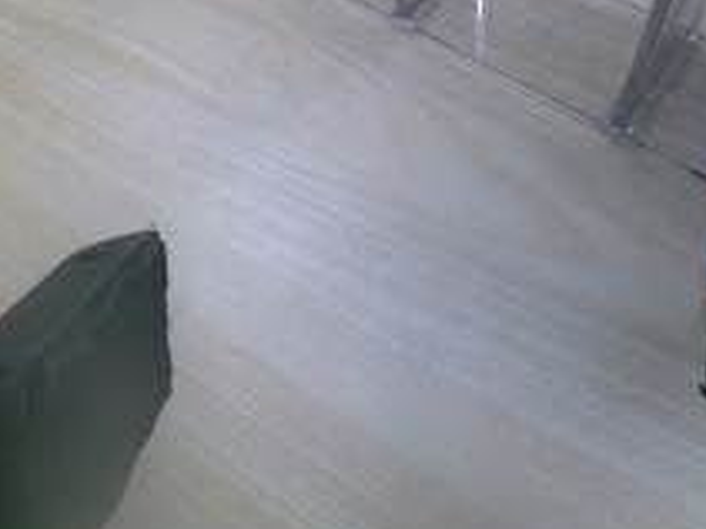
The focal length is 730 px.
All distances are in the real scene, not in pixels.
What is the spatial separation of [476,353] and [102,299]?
131mm

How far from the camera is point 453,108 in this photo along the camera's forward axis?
0.740ft

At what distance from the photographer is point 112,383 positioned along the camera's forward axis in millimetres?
82

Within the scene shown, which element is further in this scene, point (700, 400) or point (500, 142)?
point (500, 142)

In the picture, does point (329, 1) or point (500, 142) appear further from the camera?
point (329, 1)

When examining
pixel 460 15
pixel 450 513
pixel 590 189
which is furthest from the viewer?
pixel 460 15

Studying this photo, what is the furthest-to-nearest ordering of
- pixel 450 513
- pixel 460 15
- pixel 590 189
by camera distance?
1. pixel 460 15
2. pixel 590 189
3. pixel 450 513

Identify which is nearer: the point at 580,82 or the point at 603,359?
the point at 603,359

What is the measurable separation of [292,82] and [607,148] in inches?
4.03

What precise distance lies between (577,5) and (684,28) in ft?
0.139

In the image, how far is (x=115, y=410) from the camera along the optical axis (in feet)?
0.272

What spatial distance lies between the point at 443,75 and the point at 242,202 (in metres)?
0.076

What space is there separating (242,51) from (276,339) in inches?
4.08

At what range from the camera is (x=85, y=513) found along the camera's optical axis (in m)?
0.076

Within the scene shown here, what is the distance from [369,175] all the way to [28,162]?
0.114m

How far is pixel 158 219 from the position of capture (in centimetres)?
22.5

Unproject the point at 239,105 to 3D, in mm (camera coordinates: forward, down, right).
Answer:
(238, -52, -37)

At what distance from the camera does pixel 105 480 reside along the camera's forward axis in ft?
0.266

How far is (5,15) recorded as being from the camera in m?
0.269

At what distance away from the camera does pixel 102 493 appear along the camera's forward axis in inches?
3.15

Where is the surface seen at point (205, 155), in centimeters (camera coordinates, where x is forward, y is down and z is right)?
(23.2, -3.5, -4.7)

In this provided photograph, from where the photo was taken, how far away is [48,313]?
0.250ft

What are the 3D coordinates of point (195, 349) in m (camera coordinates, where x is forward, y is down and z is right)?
(0.207, 0.024, -0.044)
